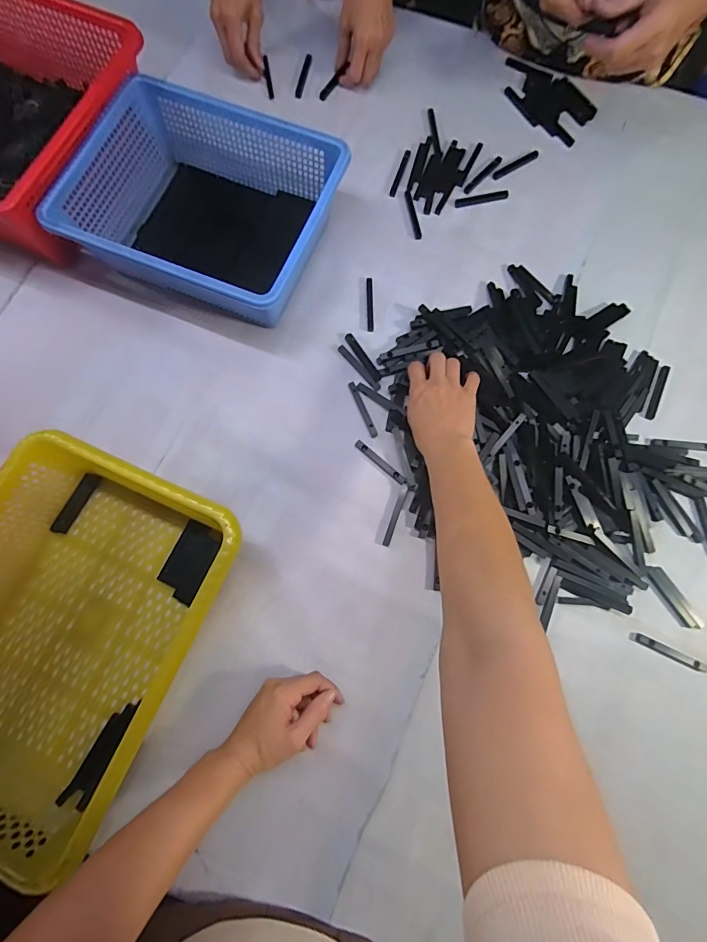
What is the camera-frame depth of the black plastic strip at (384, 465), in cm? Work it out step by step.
Opposite edges: (356, 442), (406, 485)
Actual size across the line of sight ≈ 8.0 cm
Size in pixels = √((406 − 356)² + (485 − 442)²) = 66 px
Focal length ≈ 430 px
Depth = focal length × actual size / size in pixels = 430 × 8.0 / 66 = 52.1 cm
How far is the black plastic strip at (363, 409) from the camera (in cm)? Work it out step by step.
Opposite edges: (350, 382), (375, 437)
Actual size across the line of sight ≈ 7.6 cm
Size in pixels = √((375 − 350)² + (437 − 382)²) = 60 px
Depth = focal length × actual size / size in pixels = 430 × 7.6 / 60 = 54.5 cm
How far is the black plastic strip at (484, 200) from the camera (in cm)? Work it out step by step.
Opposite edges: (454, 204), (508, 194)
Actual size across the line of sight ≈ 7.8 cm
Size in pixels = √((508 − 454)² + (204 − 194)²) = 55 px
Depth = focal length × actual size / size in pixels = 430 × 7.8 / 55 = 61.0 cm
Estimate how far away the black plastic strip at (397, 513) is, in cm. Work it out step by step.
Opposite edges: (406, 487), (384, 547)
Actual size across the line of sight ≈ 7.5 cm
Size in pixels = √((406 − 384)² + (547 − 487)²) = 64 px
Depth = focal length × actual size / size in pixels = 430 × 7.5 / 64 = 50.4 cm
